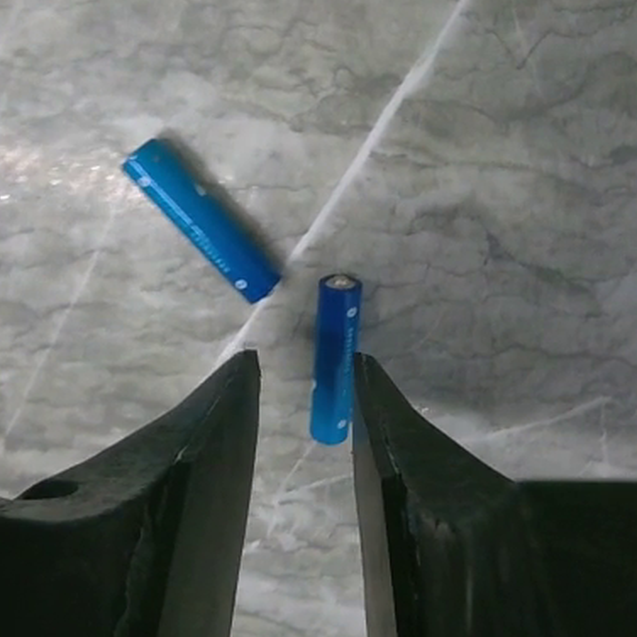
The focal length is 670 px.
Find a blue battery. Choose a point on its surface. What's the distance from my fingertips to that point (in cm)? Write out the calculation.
Where the fingertips would meet: pixel (302, 367), depth ≈ 14.9 cm
Blue battery: pixel (156, 170), depth ≈ 14.4 cm
Ahead = object depth − fingertip depth = 14.4 − 14.9 = -0.5 cm
Right of the fingertips ≈ -3.1 cm
Down from the fingertips ≈ -4.3 cm
Straight-line distance = √(ahead² + right² + down²) = √((-0.5)² + (-3.1)² + (-4.3)²) = 5.3 cm
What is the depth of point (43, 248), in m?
0.17
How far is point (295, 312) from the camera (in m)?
0.16
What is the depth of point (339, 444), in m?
0.18
